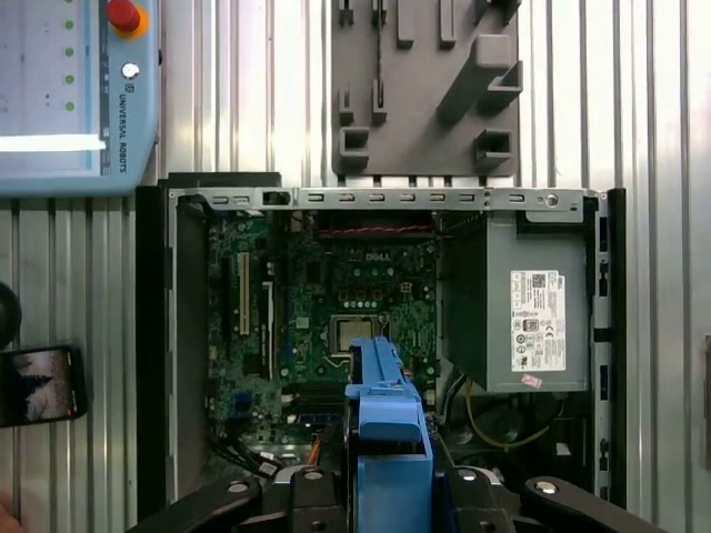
distance camera the grey power-supply box at (522, 300) Answer: 33.6 cm
Quick one: depth of the motherboard at (333, 300)? Answer: 47.0 cm
What distance separates the teach pendant at (67, 88) from the camera? Answer: 44.5 cm
the depth at the phone at (39, 383)? Answer: 46.2 cm
Point (43, 22): more than 80 cm from the lens or not? Answer: nope
